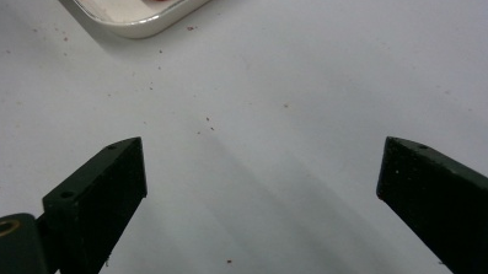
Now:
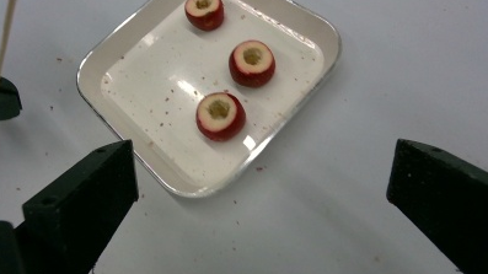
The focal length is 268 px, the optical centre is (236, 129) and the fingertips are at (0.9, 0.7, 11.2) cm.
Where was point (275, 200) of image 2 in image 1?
[201, 54]
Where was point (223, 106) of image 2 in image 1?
out of view
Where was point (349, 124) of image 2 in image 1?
[281, 4]
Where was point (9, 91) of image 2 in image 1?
out of view
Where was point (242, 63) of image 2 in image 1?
out of view
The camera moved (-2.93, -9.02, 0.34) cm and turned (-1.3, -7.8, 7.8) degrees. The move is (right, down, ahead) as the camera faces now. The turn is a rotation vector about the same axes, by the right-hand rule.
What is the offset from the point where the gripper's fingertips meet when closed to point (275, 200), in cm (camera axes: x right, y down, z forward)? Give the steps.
Match in image 1: (201, 54)
Lens distortion: small
Without the rotation = (201, 54) rotated by (1.3, 7.8, -7.8) degrees = (227, 51)
Disparity in y = 51 − 200 = -149 px
Pixels from centre = 51 − 129 = -78 px
Depth = (focal length × move down − pixels from centre × move ahead) ÷ disparity = (268 × (-9.02) − (-78) × 0.34) ÷ (-149) = (-2417.36 − (-26.52)) ÷ (-149) = -2390.84 ÷ (-149) = 16.0 cm
Right of the camera = (x − centre x) × depth ÷ focal length = (275 − 236) × 16.0 ÷ 268 = 2.3 cm
Down from the camera = (y − centre y) × depth ÷ focal length = (200 − 129) × 16.0 ÷ 268 = 4.2 cm
Offset = (right, down, depth) − fingertips = (2.3, 4.2, 16.0) − (0.9, 0.7, 11.2) = (1.4, 3.5, 4.8) cm
Would the fingertips close on that exact spot? no
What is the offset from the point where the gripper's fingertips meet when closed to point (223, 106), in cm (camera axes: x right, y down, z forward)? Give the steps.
Match in image 1: out of view, so can't triangulate
Estimated depth ≈ 16.9 cm
Right of the camera = (x − centre x) × depth ÷ focal length = (223 − 236) × 16.9 ÷ 268 = -0.8 cm
Down from the camera = (y − centre y) × depth ÷ focal length = (106 − 129) × 16.9 ÷ 268 = -1.5 cm
Offset = (right, down, depth) − fingertips = (-0.8, -1.5, 16.9) − (0.9, 0.7, 11.2) = (-1.7, -2.2, 5.7) cm
Would the fingertips close on that exact spot? no
